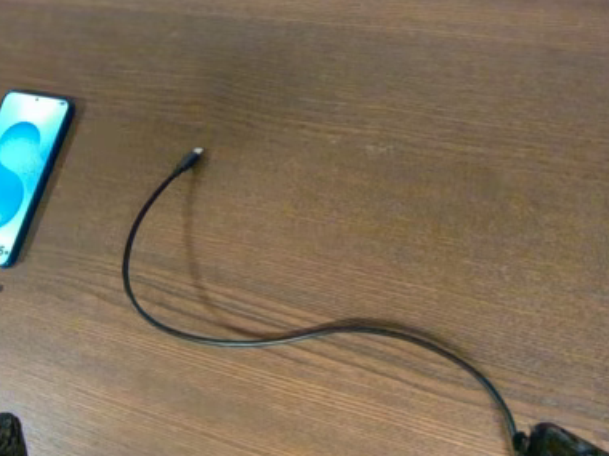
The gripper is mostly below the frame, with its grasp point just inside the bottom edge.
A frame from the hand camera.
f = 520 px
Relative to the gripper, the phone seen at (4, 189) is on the left.
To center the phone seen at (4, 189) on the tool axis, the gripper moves 24.3 cm to the left and 6.5 cm down.
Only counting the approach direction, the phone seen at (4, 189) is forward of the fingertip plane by 36.1 cm.
